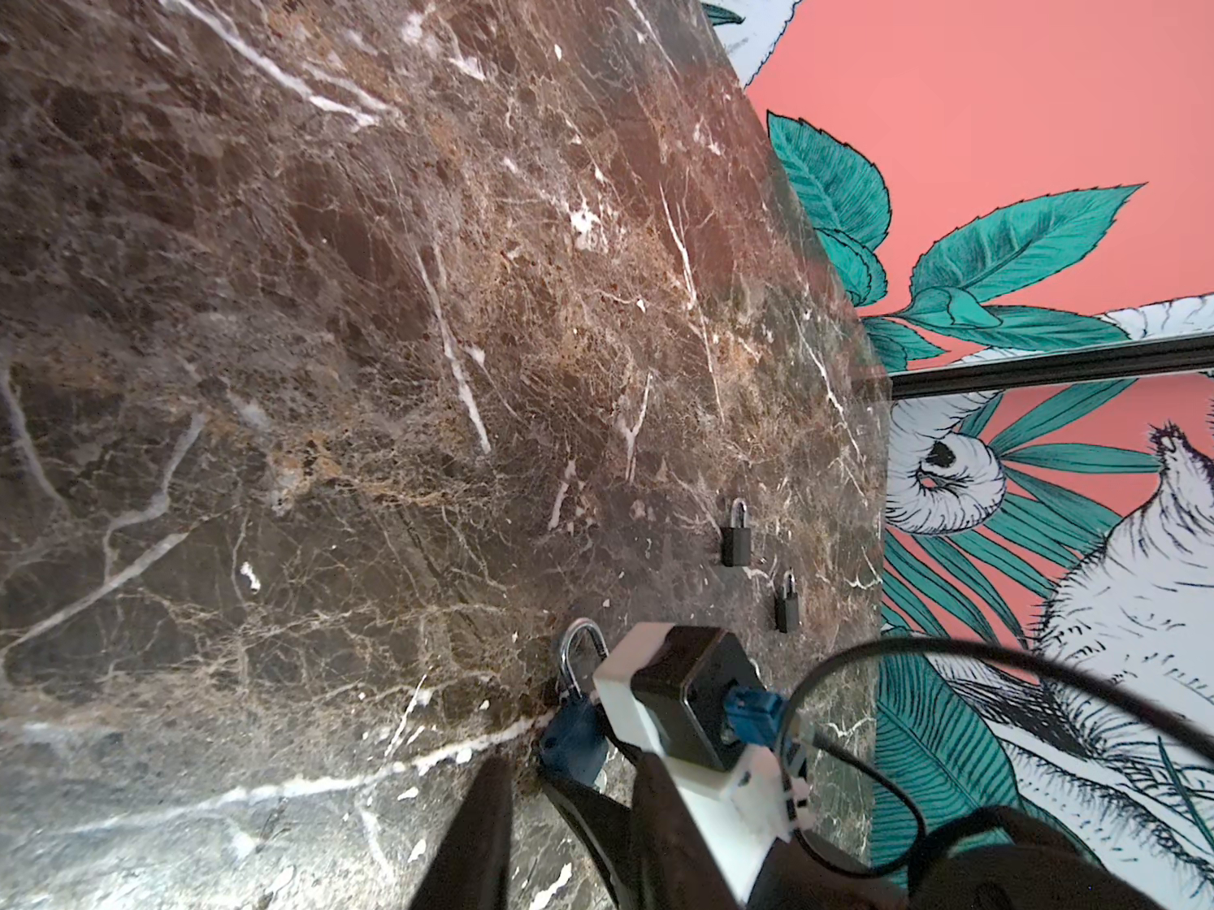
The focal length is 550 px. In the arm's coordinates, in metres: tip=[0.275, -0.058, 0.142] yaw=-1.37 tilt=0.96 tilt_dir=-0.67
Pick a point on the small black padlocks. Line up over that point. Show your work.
Small black padlocks: at (736, 540)
Spot straight below the gripper: (263, 663)
Error right in the image ~ 0.332 m
Error up in the image ~ 0.029 m
Image right, in the arm's axes = (cos(yaw), sin(yaw)) = (cos(-1.37), sin(-1.37)) = (0.199, -0.980)
Image up, in the arm's axes = (-sin(yaw), cos(yaw)) = (0.980, 0.199)
Move = error right * image right + error up * image up = 0.332 * (0.199, -0.980) + 0.029 * (0.980, 0.199) = (0.094, -0.320) m
Target = tip + move = (0.275, -0.058) + (0.094, -0.320) = (0.369, -0.378) m
Length of the move = sqrt(0.094**2 + (-0.320)**2) = 0.334 m
Lined up before moving (within 0.02 m)? 0.334 >= 0.02, so no
